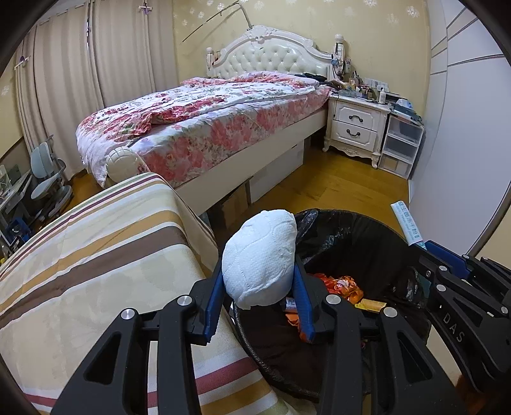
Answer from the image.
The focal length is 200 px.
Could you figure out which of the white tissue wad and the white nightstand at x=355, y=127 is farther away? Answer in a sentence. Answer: Of the white tissue wad and the white nightstand at x=355, y=127, the camera is farther from the white nightstand.
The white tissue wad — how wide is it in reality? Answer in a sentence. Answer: Side to side, the width of the white tissue wad is about 0.040 m.
